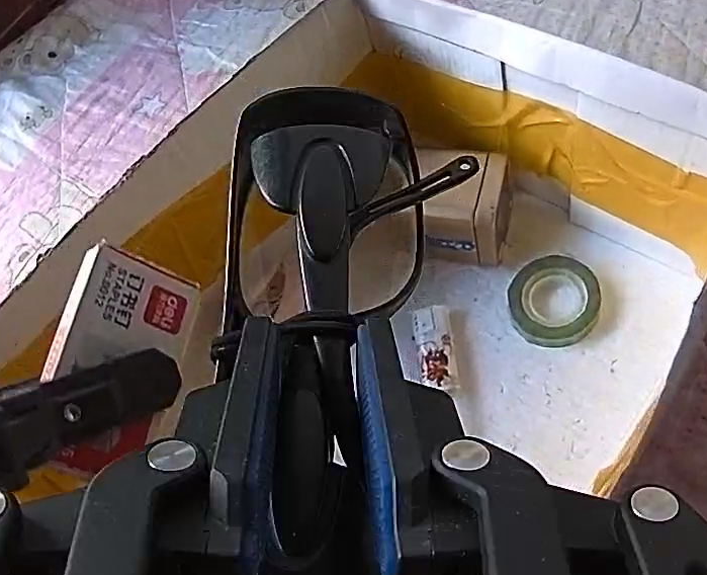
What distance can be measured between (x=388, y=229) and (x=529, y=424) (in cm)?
13.8

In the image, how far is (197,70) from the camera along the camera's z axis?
48.5cm

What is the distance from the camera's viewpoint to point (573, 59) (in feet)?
0.781

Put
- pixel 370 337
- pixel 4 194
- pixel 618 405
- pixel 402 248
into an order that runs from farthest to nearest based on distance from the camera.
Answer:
pixel 4 194, pixel 402 248, pixel 618 405, pixel 370 337

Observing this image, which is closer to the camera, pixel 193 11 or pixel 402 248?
pixel 402 248

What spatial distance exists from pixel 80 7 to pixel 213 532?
64.7 cm

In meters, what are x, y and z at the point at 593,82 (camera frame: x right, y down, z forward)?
(0.103, -0.083, 0.239)

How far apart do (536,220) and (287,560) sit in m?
0.271

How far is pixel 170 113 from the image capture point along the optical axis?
467mm

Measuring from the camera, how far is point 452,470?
84 millimetres

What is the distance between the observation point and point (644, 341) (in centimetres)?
28.8

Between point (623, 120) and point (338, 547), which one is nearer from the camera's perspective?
point (338, 547)

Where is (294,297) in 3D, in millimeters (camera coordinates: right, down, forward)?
(-30, 5, 325)

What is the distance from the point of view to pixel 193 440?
9.2 cm

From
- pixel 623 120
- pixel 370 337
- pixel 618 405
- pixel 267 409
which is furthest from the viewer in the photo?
pixel 618 405

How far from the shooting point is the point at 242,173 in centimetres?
16.3

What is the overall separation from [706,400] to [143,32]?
554mm

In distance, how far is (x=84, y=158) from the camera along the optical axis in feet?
1.529

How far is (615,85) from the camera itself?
9.17 inches

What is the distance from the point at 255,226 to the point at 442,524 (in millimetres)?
276

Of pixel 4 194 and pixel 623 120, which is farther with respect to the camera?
pixel 4 194

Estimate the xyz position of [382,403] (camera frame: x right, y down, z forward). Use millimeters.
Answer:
(5, 19, 100)

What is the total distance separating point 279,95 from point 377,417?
0.332 feet
